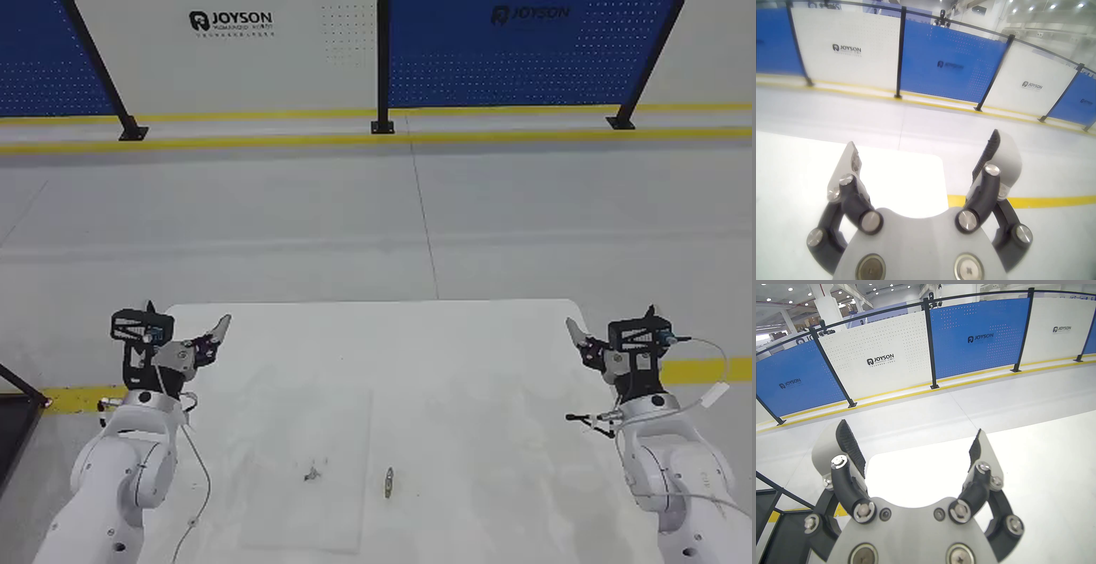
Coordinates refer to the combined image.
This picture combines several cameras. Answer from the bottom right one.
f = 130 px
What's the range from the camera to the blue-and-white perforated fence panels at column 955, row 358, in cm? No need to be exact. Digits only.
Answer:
190
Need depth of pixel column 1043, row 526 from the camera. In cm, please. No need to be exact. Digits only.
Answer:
24
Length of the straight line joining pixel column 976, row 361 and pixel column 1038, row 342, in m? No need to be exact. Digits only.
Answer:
1.06
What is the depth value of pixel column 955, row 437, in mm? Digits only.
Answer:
1260
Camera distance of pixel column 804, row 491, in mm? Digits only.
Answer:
1094
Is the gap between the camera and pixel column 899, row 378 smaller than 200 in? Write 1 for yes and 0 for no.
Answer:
1
